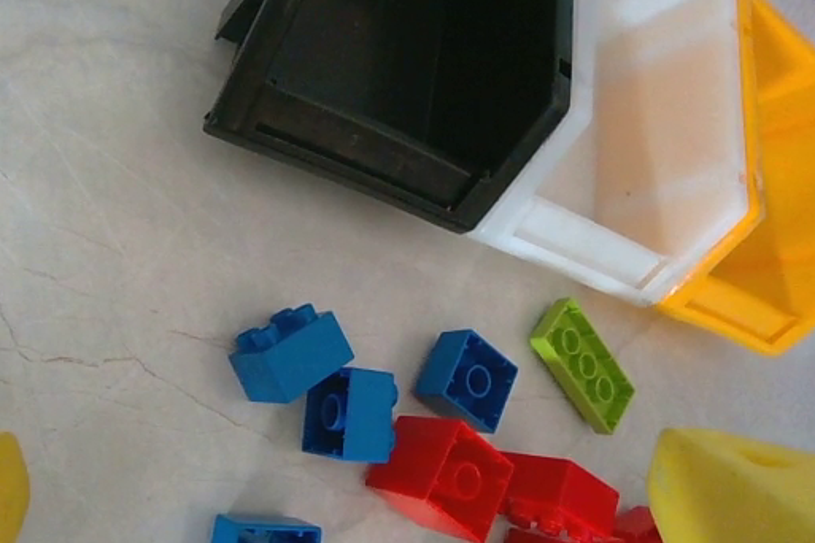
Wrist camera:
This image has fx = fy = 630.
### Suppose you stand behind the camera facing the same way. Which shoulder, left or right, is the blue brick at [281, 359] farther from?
right

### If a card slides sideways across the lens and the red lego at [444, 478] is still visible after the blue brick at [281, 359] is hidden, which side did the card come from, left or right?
left

